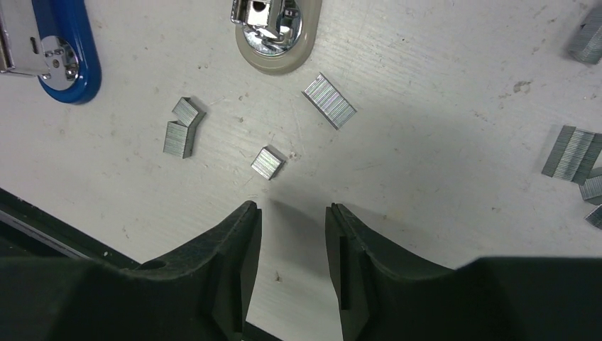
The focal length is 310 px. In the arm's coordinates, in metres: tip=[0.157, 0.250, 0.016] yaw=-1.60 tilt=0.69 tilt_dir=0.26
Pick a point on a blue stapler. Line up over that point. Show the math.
Blue stapler: at (47, 40)
Going straight down, the gripper lands at: (298, 199)
Error right in the image ≈ -0.130 m
Error up in the image ≈ 0.080 m
Image right, in the arm's axes = (cos(yaw), sin(yaw)) = (cos(-1.60), sin(-1.60)) = (-0.029, -1.000)
Image up, in the arm's axes = (-sin(yaw), cos(yaw)) = (1.000, -0.029)
Move = error right × image right + error up × image up = -0.130 × (-0.029, -1.000) + 0.080 × (1.000, -0.029) = (0.084, 0.128) m
Goal = tip + move = (0.157, 0.250) + (0.084, 0.128) = (0.241, 0.378) m
Distance to move = √(0.084² + 0.128²) = 0.153 m
Lined up to begin with (within 0.02 m)? 0.153 ≥ 0.02, so no
